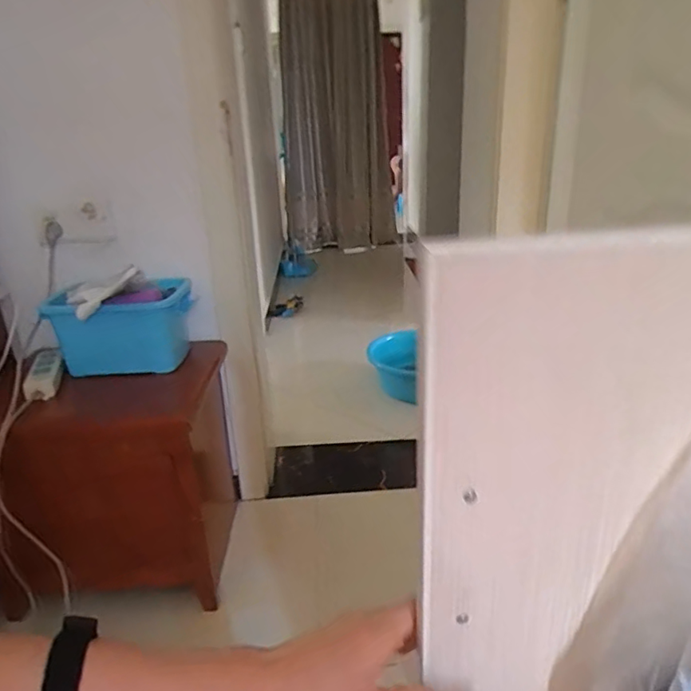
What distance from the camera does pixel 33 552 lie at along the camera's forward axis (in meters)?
1.059

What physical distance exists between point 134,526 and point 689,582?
3.291ft

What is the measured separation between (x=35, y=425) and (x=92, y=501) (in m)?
0.179

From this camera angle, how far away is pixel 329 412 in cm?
235.0

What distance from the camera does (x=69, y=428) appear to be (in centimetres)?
102.6

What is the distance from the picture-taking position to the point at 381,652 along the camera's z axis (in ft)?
1.191

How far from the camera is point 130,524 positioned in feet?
3.555

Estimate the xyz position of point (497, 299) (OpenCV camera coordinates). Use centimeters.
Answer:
(7.9, -2.4, 29.0)

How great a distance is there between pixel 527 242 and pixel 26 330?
3.803 feet

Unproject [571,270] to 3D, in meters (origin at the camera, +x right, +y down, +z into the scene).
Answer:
(0.116, -0.038, 0.283)

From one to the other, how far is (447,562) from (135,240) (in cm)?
117.3

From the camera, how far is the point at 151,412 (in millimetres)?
1057

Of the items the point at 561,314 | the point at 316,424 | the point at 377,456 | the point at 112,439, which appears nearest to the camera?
the point at 561,314

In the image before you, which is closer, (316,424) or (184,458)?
(184,458)

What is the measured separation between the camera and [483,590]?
354 mm

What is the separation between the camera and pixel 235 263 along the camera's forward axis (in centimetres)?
145.6

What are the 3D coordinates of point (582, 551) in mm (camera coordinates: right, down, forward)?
(148, 129, 346)

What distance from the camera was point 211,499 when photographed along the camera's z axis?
144.4 cm

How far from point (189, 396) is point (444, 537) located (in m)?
0.828

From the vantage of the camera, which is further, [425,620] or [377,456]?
[377,456]

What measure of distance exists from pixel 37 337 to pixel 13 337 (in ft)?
0.173

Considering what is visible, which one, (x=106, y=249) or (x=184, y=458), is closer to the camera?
(x=184, y=458)

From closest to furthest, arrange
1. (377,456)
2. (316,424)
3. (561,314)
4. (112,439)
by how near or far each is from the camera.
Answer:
(561,314) < (112,439) < (377,456) < (316,424)
